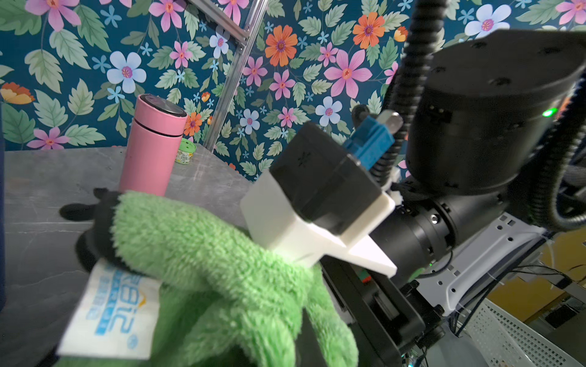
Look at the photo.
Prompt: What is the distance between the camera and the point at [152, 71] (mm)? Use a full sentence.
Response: Looking through the camera, the point at [152, 71] is about 539 millimeters away.

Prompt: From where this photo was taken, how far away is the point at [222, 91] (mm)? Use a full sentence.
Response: From the viewpoint of this photo, the point at [222, 91] is 786 millimeters away.

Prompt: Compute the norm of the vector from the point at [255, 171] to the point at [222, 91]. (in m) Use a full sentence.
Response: The direct distance between the point at [255, 171] and the point at [222, 91] works out to 0.313 meters.

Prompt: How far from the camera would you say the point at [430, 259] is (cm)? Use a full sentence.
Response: The point at [430, 259] lies at roughly 13.5 centimeters from the camera.

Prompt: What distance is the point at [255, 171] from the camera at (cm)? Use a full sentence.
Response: In camera coordinates, the point at [255, 171] has a depth of 81.4 centimeters.

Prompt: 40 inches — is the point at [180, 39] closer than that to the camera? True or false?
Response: true

